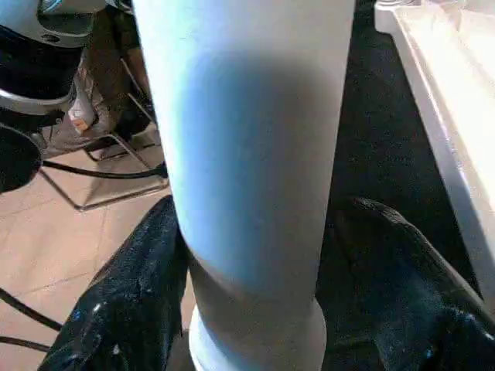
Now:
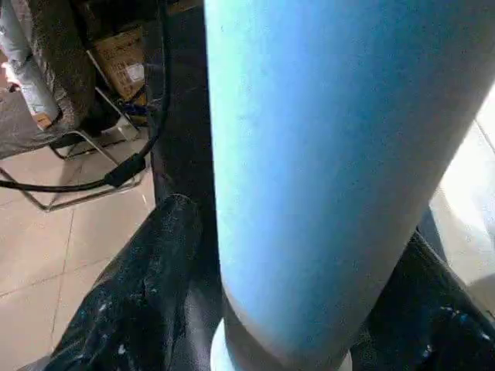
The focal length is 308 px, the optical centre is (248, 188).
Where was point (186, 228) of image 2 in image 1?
on the gripper
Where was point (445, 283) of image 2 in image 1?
on the gripper
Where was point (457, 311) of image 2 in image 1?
on the gripper
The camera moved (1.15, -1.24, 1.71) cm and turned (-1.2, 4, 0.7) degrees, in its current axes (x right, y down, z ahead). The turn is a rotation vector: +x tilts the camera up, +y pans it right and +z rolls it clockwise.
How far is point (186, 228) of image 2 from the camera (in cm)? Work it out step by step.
Same point in image 1: it moves with the camera, so can't triangulate
Depth by eye ≈ 7.9 cm
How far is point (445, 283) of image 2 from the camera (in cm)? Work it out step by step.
Same point in image 1: it moves with the camera, so can't triangulate
Depth by eye ≈ 6.5 cm
